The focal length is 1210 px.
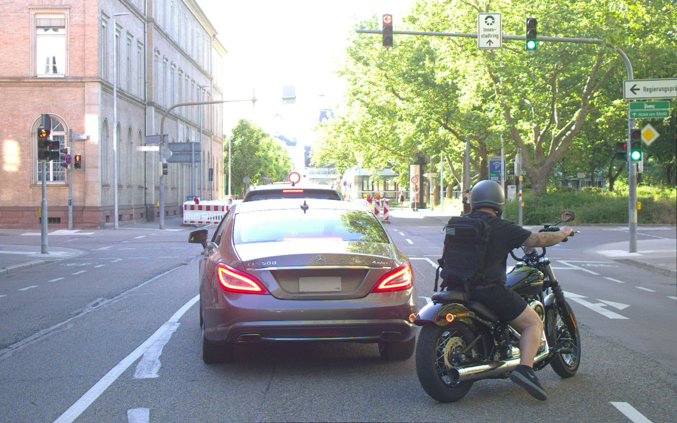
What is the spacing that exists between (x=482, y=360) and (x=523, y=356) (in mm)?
311

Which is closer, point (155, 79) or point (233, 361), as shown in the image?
point (233, 361)

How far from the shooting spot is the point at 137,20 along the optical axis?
5504 centimetres

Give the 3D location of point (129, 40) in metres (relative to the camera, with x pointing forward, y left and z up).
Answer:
(53.86, 9.21, 7.40)

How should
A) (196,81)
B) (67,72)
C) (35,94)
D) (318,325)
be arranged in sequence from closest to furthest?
1. (318,325)
2. (35,94)
3. (67,72)
4. (196,81)

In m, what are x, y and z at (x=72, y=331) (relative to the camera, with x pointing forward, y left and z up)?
(13.57, 2.96, -1.38)

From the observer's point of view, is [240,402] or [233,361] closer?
[240,402]

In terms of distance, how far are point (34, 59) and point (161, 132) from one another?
13.0 m

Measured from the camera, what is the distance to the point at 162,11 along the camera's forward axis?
199 ft

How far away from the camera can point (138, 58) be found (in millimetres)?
55175

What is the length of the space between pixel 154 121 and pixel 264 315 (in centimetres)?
5167

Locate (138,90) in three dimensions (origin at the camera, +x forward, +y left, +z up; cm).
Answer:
(5542, 908, 533)

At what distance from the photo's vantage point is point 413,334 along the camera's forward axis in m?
8.68

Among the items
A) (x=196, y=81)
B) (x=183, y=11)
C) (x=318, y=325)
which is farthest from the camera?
(x=196, y=81)

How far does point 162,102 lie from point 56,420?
175 feet

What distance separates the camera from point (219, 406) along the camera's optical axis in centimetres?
862

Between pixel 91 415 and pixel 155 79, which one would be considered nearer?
pixel 91 415

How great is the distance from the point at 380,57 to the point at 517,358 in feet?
216

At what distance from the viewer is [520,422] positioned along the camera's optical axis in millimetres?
8084

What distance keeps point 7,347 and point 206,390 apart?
385cm

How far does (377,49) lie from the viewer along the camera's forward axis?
246ft

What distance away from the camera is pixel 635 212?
5187 cm

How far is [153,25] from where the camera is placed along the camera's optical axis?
59.6 m
